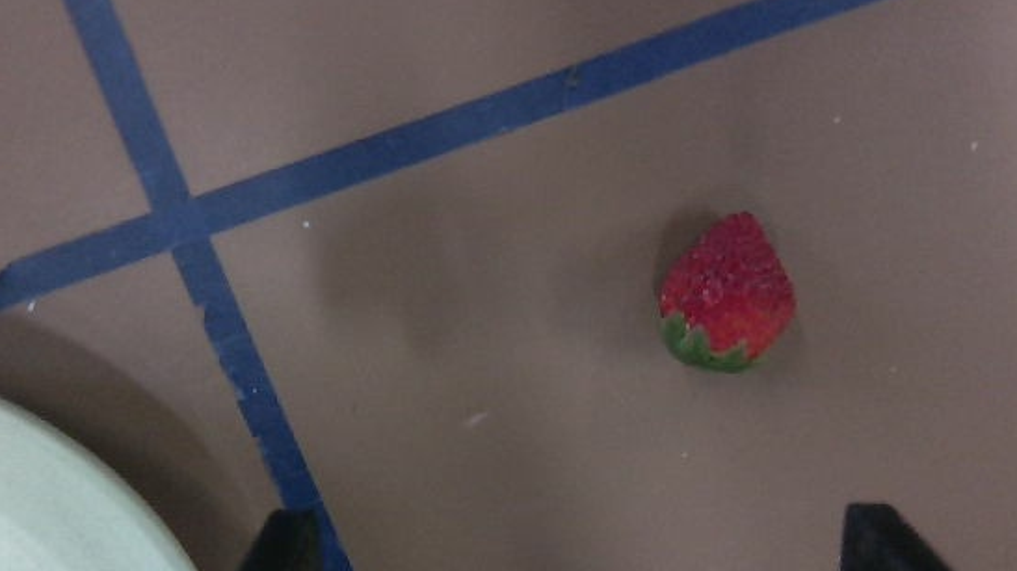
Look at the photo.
gripper opening for the strawberry at (727, 298): 34 millimeters
sensor-to-strawberry at (727, 298) distance: 204 millimeters
